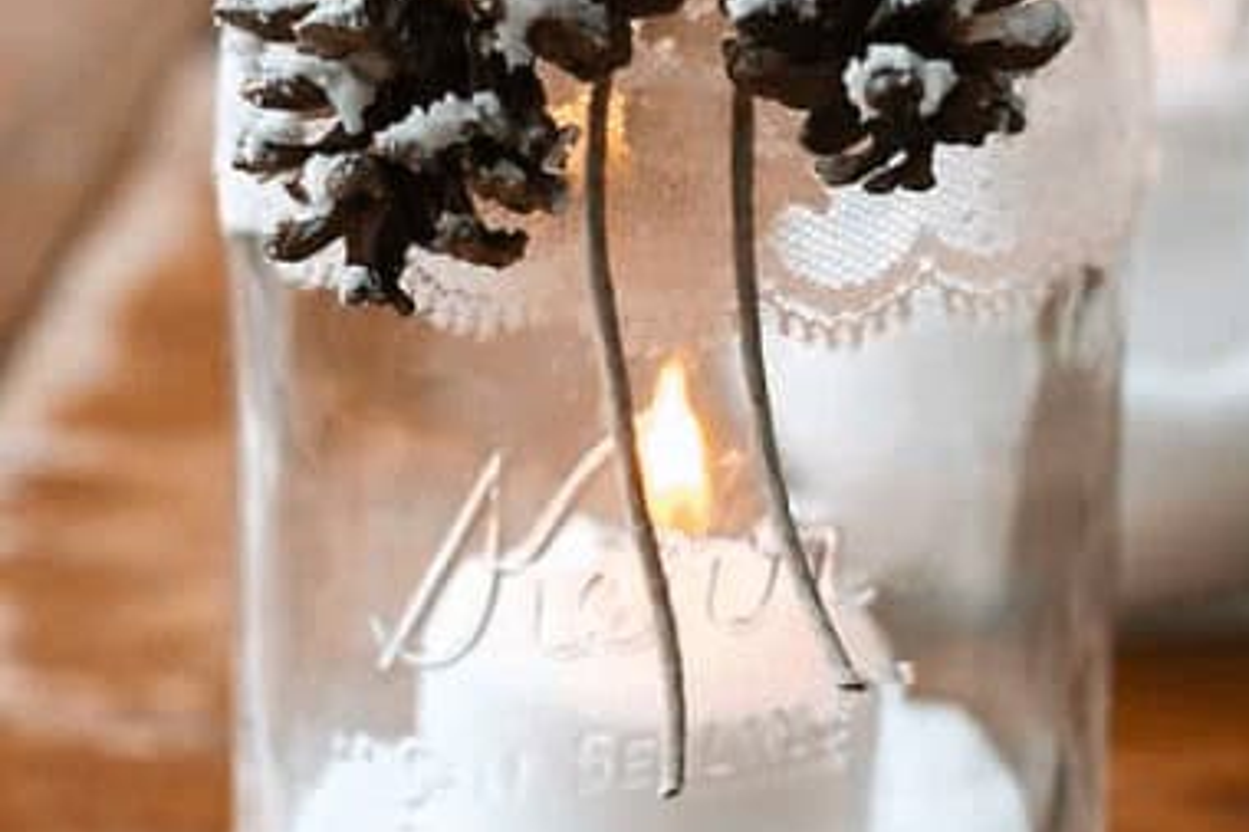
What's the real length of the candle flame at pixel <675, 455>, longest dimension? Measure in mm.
18 millimeters
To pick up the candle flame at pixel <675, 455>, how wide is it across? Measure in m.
0.007 meters
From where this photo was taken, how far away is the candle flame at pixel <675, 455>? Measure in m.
0.690 meters
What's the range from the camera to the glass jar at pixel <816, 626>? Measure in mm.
692 millimeters
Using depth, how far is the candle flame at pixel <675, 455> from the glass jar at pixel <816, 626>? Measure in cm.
2.3 centimeters
